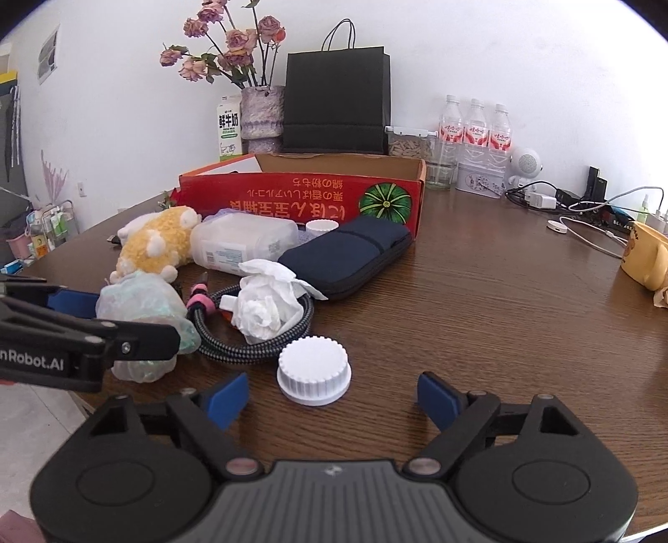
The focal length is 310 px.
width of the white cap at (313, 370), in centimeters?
Approx. 4.1 centimeters.

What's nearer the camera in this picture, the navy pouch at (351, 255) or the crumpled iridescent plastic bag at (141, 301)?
The crumpled iridescent plastic bag.

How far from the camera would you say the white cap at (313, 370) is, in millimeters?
Approx. 162 millimeters.

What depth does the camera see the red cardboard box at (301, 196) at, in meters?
Approx. 0.354 meters.

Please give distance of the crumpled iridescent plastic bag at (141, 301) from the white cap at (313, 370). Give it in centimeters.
Approx. 10.2 centimeters.

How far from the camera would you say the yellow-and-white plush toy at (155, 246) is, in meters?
Approx. 0.235 meters.

